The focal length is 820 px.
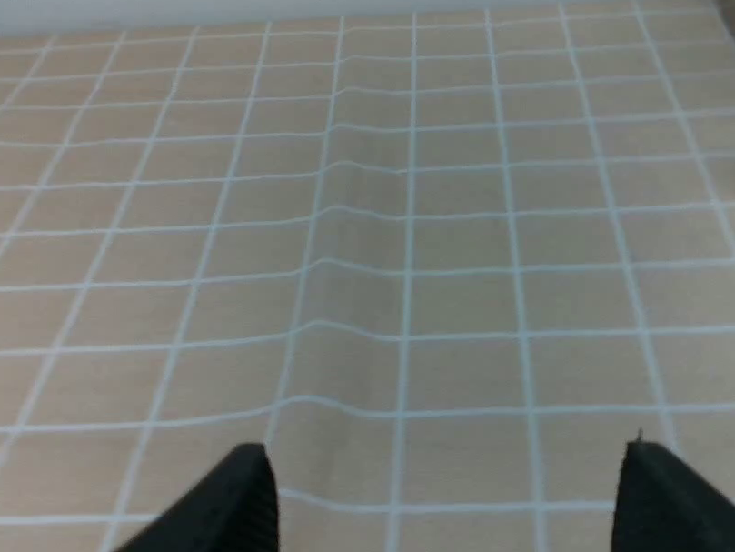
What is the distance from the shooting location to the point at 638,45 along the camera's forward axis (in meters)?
0.502

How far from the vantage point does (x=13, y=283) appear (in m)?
0.378

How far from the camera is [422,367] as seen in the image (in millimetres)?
320

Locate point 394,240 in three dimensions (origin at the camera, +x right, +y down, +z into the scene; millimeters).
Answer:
(13, -16, 381)

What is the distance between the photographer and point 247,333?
0.342 meters

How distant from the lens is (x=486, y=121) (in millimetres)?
454

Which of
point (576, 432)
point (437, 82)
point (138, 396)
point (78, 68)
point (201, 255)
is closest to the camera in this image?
point (576, 432)

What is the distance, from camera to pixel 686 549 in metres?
0.087

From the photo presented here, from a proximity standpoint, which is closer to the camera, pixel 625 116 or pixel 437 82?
pixel 625 116

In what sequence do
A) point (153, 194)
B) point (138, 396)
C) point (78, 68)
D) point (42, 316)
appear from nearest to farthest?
point (138, 396) → point (42, 316) → point (153, 194) → point (78, 68)

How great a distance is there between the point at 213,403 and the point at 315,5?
0.351 m

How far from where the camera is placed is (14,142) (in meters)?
0.473

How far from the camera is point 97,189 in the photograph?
0.432m

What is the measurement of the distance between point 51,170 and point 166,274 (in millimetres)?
119

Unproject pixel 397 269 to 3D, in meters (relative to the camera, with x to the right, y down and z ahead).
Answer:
(0.013, -0.003, 0.365)

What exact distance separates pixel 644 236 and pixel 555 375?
9.6 centimetres

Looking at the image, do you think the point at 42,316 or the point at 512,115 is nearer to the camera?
the point at 42,316

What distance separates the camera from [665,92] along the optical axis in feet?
1.502

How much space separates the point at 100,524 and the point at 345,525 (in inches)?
3.18

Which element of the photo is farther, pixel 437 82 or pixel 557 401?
pixel 437 82

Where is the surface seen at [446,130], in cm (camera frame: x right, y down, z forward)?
(4.3, -8.0, 44.9)

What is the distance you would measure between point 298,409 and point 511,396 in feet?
0.262

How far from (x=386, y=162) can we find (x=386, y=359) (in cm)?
14.1
